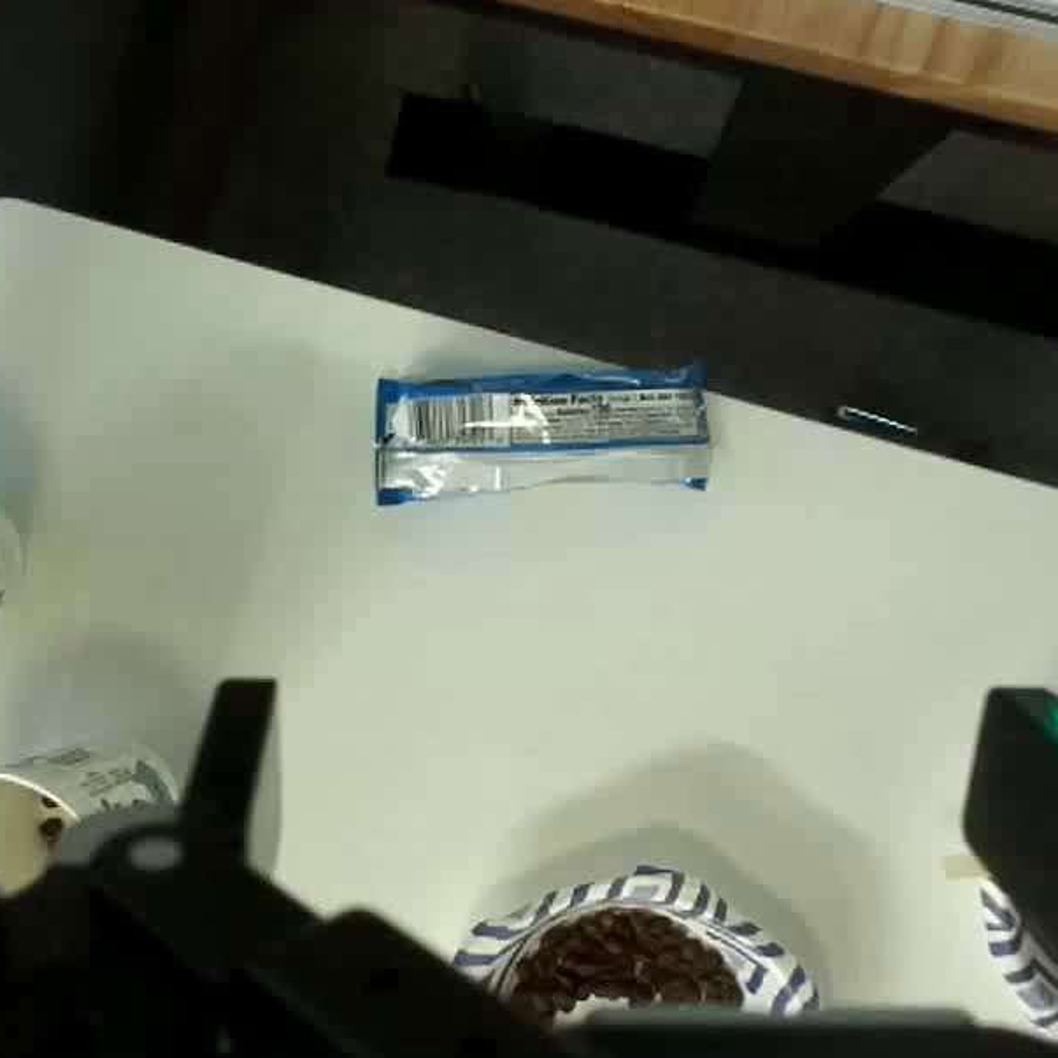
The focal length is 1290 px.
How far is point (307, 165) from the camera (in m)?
1.241
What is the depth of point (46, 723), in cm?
56.2
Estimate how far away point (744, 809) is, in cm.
51.6
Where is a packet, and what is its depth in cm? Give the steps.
Position in the image: (544, 430)
Edge pixels: (374, 443), (712, 426)
Apparent size = √((712 - 374)² + (443 - 426)²) = 338 px
Actual size ≈ 12.8 cm
Distance = focal length × actual size / apparent size = 1290 × 12.8 / 338 = 48.9 cm
